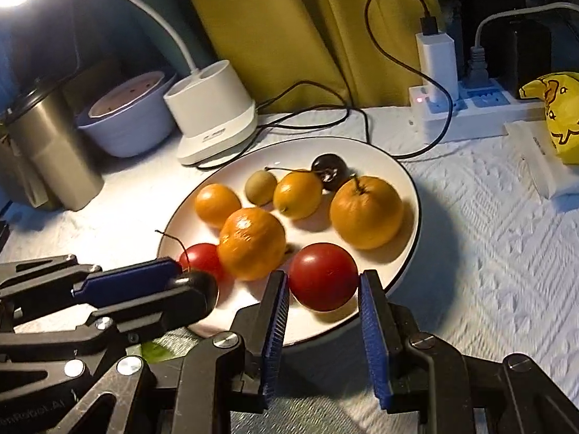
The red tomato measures 0.027 m across.
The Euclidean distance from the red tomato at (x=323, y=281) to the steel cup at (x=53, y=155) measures 0.363 m.
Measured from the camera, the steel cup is 0.280 m away.
